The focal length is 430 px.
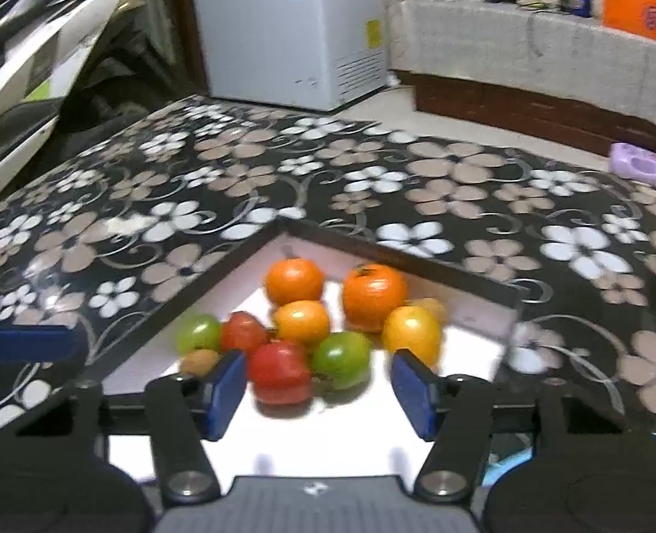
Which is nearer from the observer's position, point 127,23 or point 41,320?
point 41,320

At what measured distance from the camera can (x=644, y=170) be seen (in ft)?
3.881

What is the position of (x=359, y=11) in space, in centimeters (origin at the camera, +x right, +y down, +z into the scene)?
(15.2, -117.4, 175.7)

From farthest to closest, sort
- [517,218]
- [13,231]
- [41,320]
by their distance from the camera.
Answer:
[13,231]
[517,218]
[41,320]

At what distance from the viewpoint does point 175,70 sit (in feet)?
4.379

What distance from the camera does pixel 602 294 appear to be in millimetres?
269

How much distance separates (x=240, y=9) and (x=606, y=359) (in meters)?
2.065

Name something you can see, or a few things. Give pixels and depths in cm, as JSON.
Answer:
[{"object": "black-rimmed white tray", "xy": [457, 276], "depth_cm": 24.1}, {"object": "red fruit", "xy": [282, 372], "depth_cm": 20.9}, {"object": "green fruit", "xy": [340, 358], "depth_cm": 21.6}, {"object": "scooter", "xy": [20, 58], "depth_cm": 78.0}]

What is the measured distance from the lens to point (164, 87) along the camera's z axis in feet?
4.302

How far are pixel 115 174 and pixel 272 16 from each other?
155.1cm

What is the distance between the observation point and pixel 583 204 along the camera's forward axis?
0.359 m

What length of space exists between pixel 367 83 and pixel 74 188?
1.802 meters

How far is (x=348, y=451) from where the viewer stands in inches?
7.93

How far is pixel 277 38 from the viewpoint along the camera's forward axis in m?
1.750

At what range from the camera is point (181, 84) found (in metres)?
1.355

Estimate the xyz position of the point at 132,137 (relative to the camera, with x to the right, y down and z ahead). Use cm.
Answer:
(-30.0, -19.7, 59.6)

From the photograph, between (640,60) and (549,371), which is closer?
(549,371)

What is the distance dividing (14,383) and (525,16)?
5.646ft
